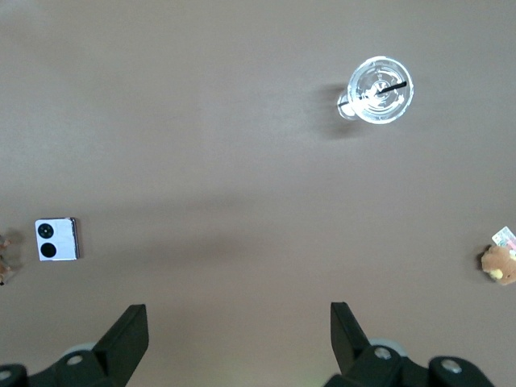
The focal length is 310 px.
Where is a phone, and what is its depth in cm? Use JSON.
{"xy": [56, 233], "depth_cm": 61.8}
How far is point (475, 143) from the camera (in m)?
0.604
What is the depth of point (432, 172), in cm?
61.4
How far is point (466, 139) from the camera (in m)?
0.603
